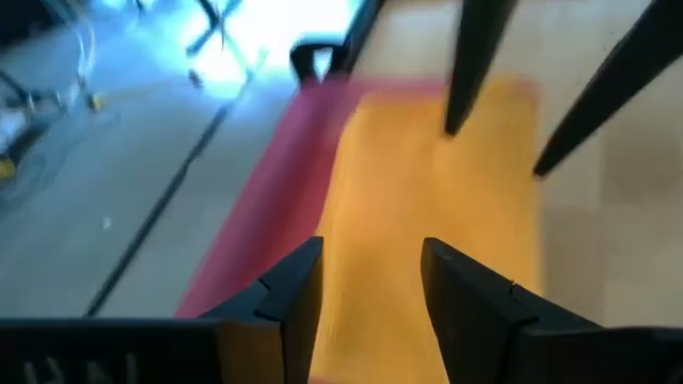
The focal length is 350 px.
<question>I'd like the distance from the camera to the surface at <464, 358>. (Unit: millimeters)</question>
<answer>76 mm</answer>
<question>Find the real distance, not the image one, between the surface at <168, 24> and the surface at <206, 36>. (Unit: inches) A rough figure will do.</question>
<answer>25 in</answer>
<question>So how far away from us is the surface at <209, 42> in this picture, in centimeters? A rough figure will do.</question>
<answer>257 cm</answer>
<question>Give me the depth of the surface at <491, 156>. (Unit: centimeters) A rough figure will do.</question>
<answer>18 cm</answer>
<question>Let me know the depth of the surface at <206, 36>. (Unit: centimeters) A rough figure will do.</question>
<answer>263 cm</answer>
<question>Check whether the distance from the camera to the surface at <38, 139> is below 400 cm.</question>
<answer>Yes</answer>
